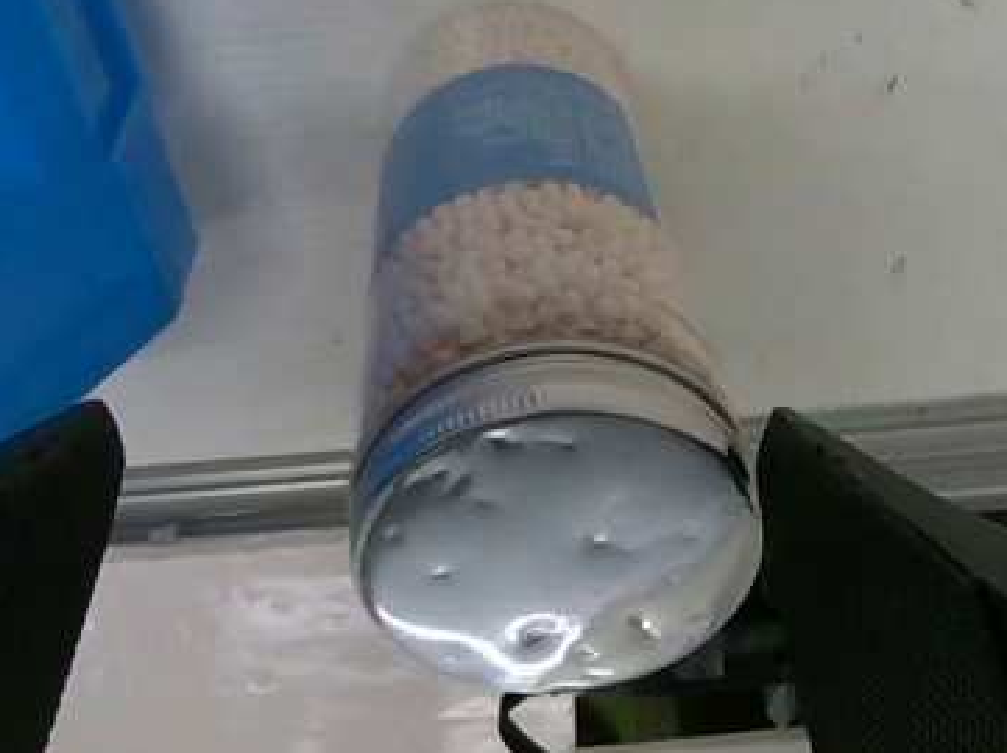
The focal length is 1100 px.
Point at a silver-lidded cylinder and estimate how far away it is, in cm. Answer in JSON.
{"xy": [553, 517], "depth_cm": 14.2}
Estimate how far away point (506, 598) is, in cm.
15.0
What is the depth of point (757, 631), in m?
0.382
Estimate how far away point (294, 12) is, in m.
0.256
